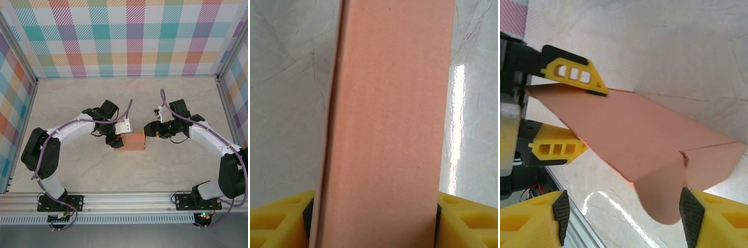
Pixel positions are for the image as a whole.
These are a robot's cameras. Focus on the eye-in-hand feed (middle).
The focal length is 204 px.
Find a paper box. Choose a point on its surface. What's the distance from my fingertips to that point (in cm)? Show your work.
Where the fingertips would meet: at (372, 201), depth: about 9.3 cm
Paper box: at (386, 124), depth: about 6.6 cm
Ahead = object depth - fingertip depth = 6.6 - 9.3 = -2.7 cm
Right of the fingertips: about 0.4 cm
Down from the fingertips: about -3.5 cm
Distance = sqrt(ahead^2 + right^2 + down^2) = sqrt((-2.7)^2 + 0.4^2 + (-3.5)^2) = 4.4 cm
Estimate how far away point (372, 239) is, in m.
0.06
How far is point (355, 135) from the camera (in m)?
0.06
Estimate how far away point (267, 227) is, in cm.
7.1
